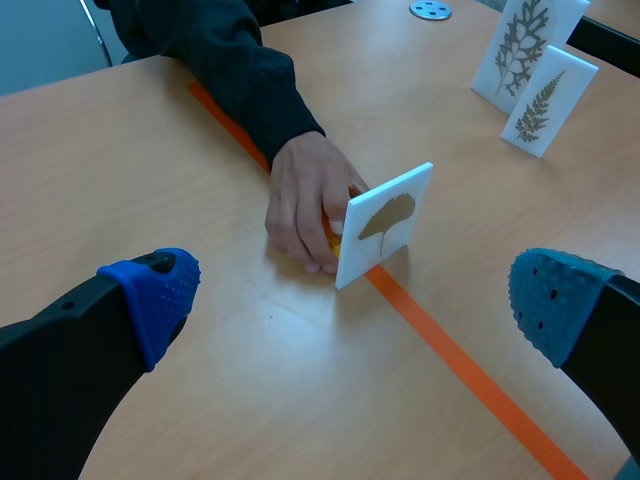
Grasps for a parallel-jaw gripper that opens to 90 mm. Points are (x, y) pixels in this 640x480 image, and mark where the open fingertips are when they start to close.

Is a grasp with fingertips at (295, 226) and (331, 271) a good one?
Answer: No

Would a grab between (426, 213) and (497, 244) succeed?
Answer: No

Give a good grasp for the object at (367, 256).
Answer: [[366, 189], [419, 227]]

